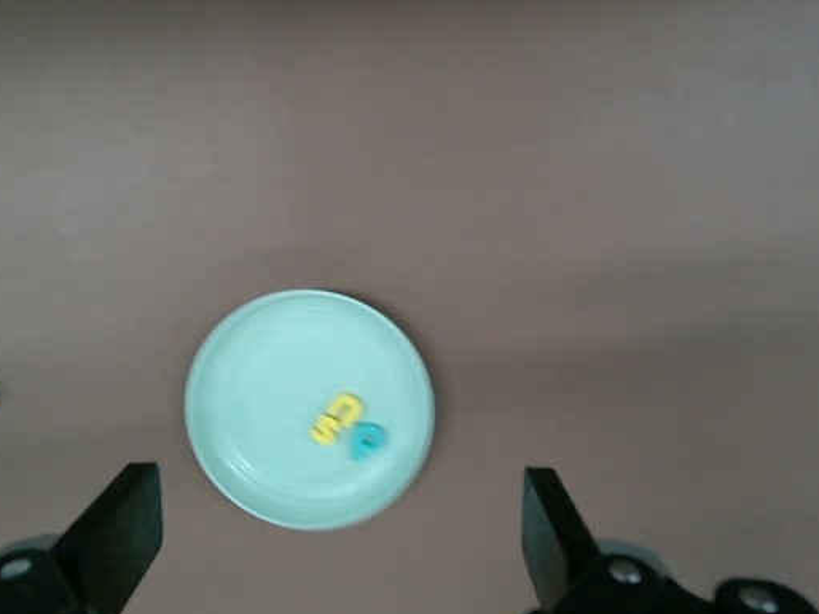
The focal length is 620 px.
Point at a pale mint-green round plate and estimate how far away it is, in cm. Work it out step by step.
Position in the image: (290, 350)
Endpoints: (185, 409), (432, 409)
Size in the image = 432 - 185 = 247 px
Physical size ≈ 20.1 cm
Distance = focal length × physical size / size in the image = 620 × 20.1 / 247 = 50.5 cm
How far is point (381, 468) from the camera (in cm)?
51.7
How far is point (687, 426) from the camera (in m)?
0.521
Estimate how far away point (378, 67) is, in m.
0.503
